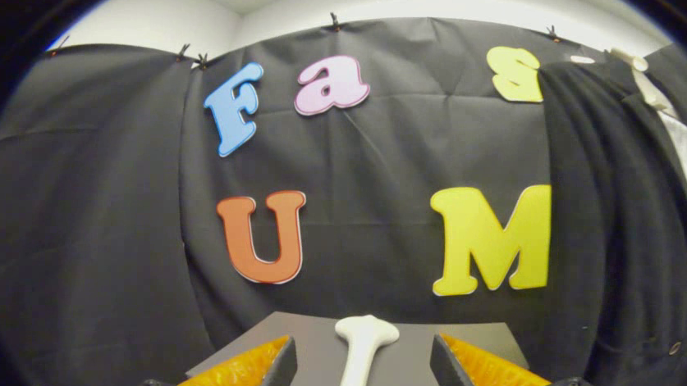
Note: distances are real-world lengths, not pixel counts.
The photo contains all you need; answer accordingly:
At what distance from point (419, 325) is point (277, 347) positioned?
43.5cm

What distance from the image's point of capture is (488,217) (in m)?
0.57

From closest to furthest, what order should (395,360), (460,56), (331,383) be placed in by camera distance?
(331,383) → (395,360) → (460,56)

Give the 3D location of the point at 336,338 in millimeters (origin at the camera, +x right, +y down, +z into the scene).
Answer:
(-20, 306, 422)

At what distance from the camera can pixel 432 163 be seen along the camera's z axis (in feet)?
2.08

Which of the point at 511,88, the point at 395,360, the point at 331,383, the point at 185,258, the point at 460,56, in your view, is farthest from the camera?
the point at 185,258

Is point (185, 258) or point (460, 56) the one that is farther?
point (185, 258)

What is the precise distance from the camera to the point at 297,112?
0.73 m

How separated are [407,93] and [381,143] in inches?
7.30

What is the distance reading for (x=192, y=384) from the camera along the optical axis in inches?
2.60

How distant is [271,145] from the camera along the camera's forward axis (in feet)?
2.42

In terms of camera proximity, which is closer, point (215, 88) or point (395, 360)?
point (395, 360)

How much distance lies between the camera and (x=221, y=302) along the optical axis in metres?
0.73

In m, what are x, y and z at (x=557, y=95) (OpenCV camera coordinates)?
(0.226, -0.141, 0.198)

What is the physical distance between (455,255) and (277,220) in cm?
48.5

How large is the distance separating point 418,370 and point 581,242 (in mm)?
307

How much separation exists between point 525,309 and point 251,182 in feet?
2.91

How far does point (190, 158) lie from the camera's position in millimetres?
780

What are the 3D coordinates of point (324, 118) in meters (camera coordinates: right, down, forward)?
(-0.055, -0.242, 0.714)

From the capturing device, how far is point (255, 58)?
0.78m

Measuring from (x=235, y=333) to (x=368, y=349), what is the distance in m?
0.65

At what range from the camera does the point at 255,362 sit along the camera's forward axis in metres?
0.10

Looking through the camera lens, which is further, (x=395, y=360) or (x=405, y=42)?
(x=405, y=42)
